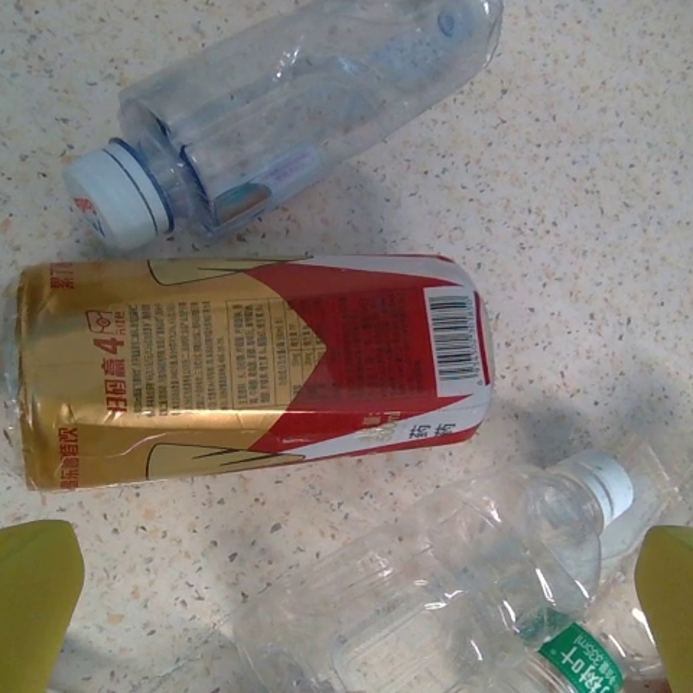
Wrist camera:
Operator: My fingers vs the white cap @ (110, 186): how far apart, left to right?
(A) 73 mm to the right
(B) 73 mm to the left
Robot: B
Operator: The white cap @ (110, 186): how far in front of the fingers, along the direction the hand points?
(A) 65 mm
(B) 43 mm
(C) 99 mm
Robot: C
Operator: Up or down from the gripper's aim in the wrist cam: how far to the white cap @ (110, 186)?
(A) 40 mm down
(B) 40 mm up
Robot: B
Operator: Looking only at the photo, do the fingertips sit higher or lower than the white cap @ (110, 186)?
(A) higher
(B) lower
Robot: B
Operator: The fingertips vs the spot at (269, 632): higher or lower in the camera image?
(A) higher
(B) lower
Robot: A
